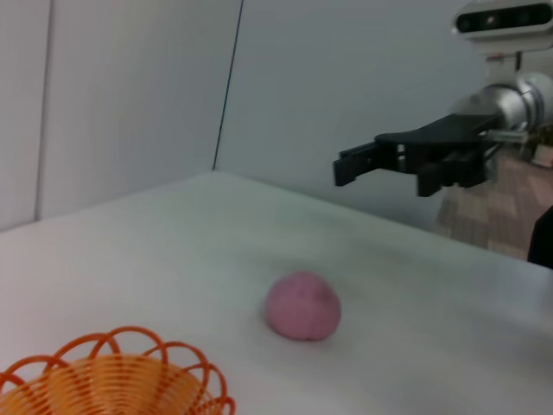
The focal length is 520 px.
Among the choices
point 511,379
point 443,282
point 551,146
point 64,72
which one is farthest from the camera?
point 551,146

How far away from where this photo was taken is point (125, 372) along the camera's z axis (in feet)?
1.05

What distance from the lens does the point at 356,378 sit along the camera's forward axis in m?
0.40

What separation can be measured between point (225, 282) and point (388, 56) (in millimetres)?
453

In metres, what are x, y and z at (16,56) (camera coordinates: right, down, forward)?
(-0.225, -0.136, 0.472)

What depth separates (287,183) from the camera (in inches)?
34.29

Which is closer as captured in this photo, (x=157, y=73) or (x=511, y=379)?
(x=511, y=379)

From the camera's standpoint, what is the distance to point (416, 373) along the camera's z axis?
421 mm

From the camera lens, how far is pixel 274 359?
402 mm

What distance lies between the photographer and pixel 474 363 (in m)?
0.45

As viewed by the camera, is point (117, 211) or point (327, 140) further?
point (327, 140)

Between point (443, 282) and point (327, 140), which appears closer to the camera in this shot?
point (443, 282)

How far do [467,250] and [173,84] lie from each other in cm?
46.3

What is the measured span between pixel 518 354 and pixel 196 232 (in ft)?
1.16

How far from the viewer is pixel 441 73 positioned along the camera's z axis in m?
0.76

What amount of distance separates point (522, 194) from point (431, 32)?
153.14 inches

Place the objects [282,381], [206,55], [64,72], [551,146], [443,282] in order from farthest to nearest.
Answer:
[551,146]
[206,55]
[443,282]
[64,72]
[282,381]

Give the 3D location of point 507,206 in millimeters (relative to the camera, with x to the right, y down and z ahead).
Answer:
(1672, -28, 3751)

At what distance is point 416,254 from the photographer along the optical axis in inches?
27.03

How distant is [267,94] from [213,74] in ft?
0.30

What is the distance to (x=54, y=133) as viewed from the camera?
21.28 inches

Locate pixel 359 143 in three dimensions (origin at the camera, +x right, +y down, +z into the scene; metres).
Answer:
(0.137, -0.105, 0.821)

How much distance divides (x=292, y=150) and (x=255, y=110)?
3.46 inches
